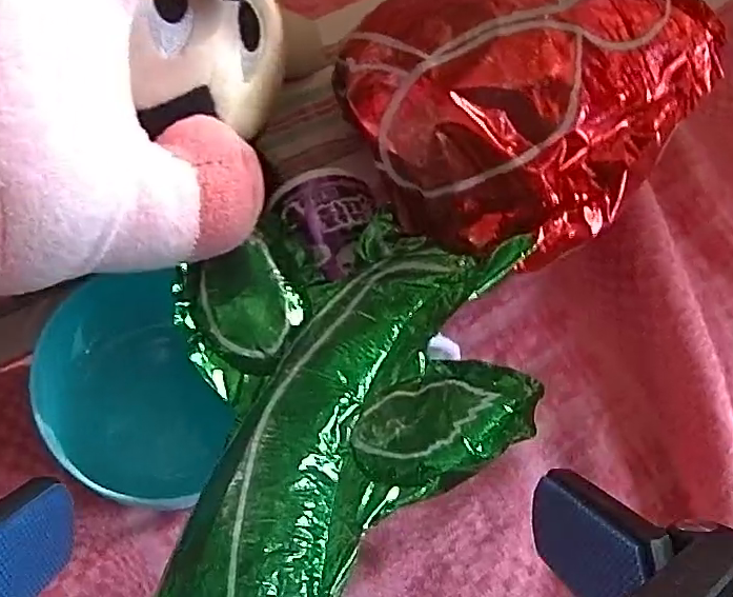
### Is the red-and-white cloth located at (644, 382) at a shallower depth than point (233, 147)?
no

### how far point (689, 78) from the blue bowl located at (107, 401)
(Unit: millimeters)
197

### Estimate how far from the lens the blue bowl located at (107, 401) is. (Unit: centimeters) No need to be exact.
22

